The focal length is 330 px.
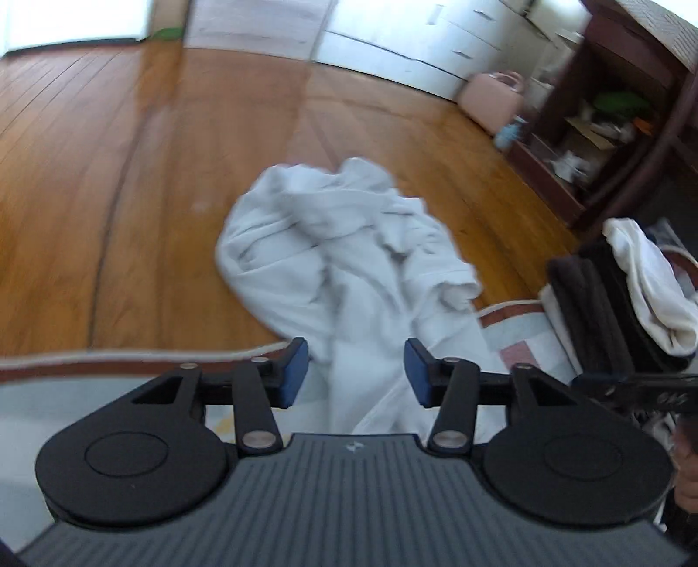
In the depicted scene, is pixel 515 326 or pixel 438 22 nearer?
pixel 515 326

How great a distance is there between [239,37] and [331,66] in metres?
0.341

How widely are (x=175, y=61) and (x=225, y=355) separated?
0.842 m

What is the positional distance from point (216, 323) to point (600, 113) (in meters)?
1.304

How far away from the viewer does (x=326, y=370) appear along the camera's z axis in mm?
289

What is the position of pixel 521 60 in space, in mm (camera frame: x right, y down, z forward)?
(743, -1005, 1038)

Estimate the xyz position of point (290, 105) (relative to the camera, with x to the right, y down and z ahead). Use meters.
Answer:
(-0.136, -0.389, 0.612)

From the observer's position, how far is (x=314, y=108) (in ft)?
2.110

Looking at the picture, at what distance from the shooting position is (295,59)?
841 millimetres

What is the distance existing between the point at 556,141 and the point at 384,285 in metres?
1.028

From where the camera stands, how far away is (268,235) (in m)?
0.361

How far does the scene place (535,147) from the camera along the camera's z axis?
88.9 centimetres

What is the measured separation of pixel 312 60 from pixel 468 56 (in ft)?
2.076

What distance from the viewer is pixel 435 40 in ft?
2.990

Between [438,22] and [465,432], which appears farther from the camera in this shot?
[438,22]

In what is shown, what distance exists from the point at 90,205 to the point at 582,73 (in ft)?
4.295

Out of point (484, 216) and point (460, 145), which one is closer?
point (484, 216)

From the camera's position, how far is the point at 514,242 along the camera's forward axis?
592mm

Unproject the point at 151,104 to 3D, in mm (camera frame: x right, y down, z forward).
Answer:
(-387, -349, 460)

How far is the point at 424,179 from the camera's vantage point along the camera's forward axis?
60.0 centimetres

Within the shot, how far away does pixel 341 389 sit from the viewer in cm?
27.9

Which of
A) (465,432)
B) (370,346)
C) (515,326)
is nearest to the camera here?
(465,432)

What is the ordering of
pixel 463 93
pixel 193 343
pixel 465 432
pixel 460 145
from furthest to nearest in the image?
pixel 463 93 → pixel 460 145 → pixel 193 343 → pixel 465 432
